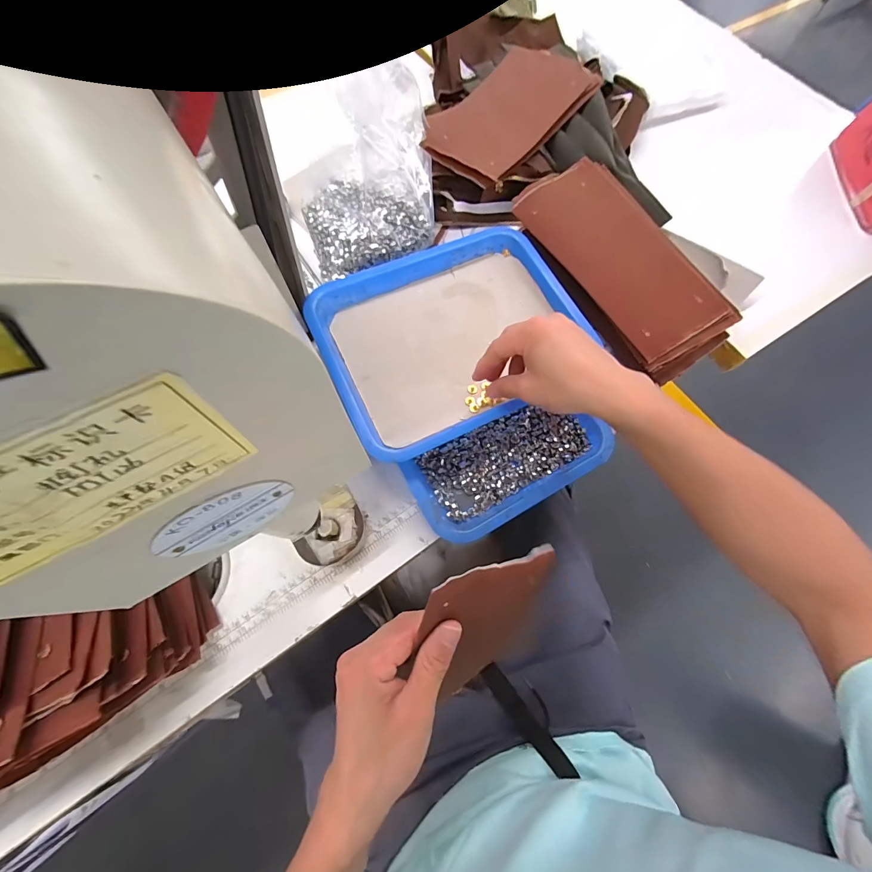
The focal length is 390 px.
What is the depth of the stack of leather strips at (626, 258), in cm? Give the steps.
Endpoints: (536, 182), (700, 358)
True size ≈ 29.0 cm
Apparent size = sqrt((700 - 536)^2 + (358 - 182)^2) = 241 px
Distance from the camera = focal length * true size / apparent size = 390 * 29.0 / 241 = 46.9 cm
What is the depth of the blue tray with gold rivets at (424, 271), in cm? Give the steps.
Endpoints: (337, 391), (543, 261)
True size ≈ 28.2 cm
Apparent size = sqrt((543 - 337)^2 + (391 - 261)^2) = 244 px
Distance from the camera = focal length * true size / apparent size = 390 * 28.2 / 244 = 45.1 cm
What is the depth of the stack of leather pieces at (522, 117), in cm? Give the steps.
Endpoints: (444, 167), (569, 57)
True size ≈ 23.0 cm
Apparent size = sqrt((569 - 444)^2 + (167 - 57)^2) = 167 px
Distance from the camera = focal length * true size / apparent size = 390 * 23.0 / 167 = 53.7 cm
